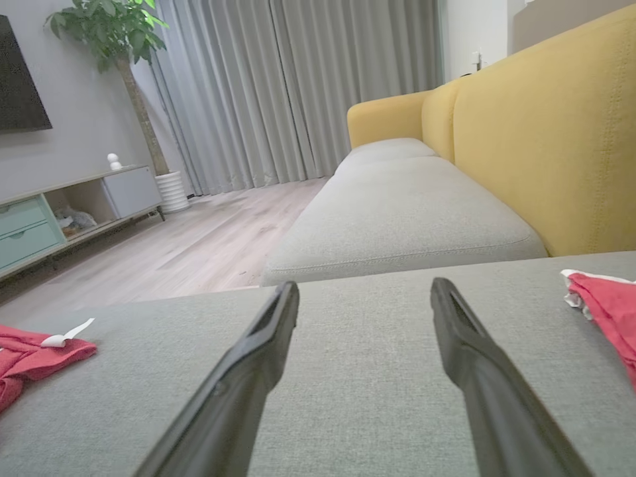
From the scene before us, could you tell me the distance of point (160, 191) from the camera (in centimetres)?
311.6

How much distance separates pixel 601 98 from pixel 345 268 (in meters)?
0.477

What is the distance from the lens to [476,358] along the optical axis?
0.234 feet

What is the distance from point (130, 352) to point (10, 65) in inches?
114.87

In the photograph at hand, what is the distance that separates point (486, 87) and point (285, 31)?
9.812ft

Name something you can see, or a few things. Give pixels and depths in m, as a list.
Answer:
- low cabinet [8, 224]: 2.015 m
- plant [115, 26]: 2.888 m
- ribbed white pot [171, 192]: 3.334 m
- yellow backrest [598, 132]: 0.442 m

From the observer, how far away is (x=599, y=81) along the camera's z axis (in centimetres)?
43.6

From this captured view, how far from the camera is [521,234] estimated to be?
572 mm

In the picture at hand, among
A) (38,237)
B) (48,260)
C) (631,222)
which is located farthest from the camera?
(48,260)

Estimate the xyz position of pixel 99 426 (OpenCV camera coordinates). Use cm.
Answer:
(-18.1, 15.6, 27.8)

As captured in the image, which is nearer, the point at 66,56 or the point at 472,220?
the point at 472,220

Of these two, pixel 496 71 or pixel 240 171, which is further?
pixel 240 171

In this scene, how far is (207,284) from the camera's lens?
154.3 centimetres

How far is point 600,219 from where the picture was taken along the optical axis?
46.5cm

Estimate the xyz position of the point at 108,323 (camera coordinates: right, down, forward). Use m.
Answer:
(-0.291, 0.120, 0.483)

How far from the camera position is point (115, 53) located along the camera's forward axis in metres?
3.094

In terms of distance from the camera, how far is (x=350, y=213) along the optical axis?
782 millimetres

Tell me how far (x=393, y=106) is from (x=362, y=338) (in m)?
2.643
